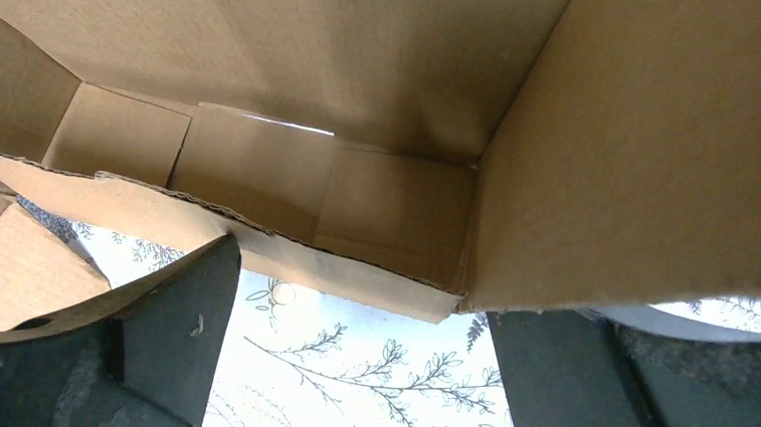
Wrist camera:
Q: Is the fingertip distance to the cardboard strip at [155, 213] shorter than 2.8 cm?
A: No.
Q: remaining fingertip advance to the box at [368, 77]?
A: To be level with the box at [368, 77], the gripper must still advance 2.9 cm.
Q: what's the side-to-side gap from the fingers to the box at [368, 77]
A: The lateral shift required before the jaws line up with the box at [368, 77] is 0.4 cm to the right.
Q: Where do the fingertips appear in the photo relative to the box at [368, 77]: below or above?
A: In the photo, the fingertips are below the box at [368, 77].
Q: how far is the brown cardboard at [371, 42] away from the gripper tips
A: From the end effector fingertips to the brown cardboard at [371, 42] it is 6.7 cm.
